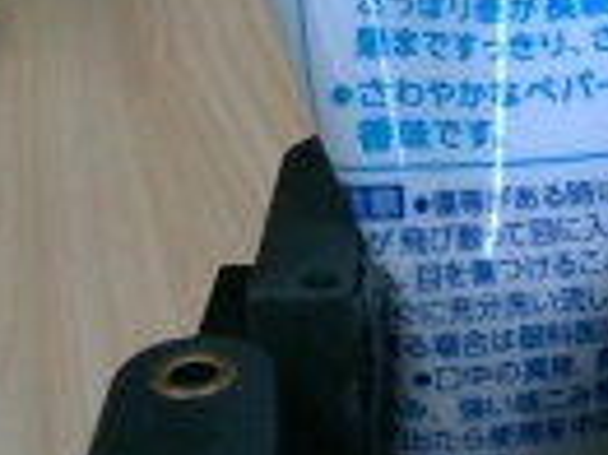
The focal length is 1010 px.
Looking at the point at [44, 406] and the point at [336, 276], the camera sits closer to the point at [336, 276].
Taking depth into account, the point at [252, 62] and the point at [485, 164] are 11 inches apart.
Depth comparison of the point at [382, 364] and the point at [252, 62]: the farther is the point at [252, 62].
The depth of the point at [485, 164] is 3 inches.
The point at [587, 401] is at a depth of 3 inches.
